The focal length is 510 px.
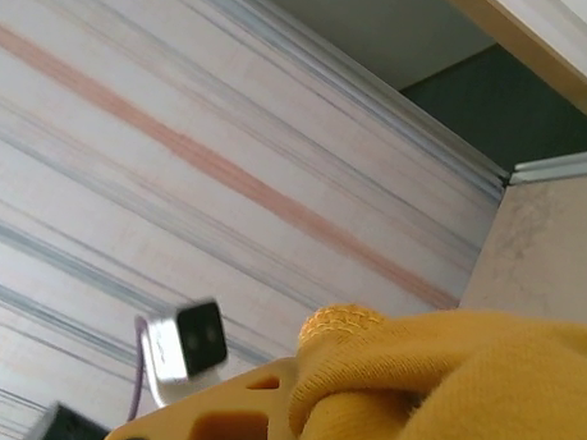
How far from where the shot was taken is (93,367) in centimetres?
71.0

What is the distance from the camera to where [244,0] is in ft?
2.507

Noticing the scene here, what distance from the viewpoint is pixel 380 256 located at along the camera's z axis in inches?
33.88

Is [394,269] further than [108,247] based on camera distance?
Yes

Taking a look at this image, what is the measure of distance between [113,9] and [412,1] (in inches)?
98.67

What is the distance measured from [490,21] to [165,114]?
482mm

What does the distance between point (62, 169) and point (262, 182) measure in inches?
11.36

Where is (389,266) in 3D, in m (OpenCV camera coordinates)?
(0.165, 0.080, 0.866)

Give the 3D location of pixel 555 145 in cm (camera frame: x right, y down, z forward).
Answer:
(104.9, -29.9, 196.7)

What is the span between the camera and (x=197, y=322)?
31.5cm

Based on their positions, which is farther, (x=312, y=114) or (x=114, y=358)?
(x=312, y=114)

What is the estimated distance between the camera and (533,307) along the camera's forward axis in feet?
2.256

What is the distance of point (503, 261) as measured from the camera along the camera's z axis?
0.787 meters

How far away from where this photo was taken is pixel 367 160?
855 millimetres

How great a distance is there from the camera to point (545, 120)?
6.915 feet

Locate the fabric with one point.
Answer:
(516, 407)

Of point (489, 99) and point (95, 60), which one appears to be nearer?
point (95, 60)

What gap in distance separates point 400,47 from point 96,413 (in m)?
3.092
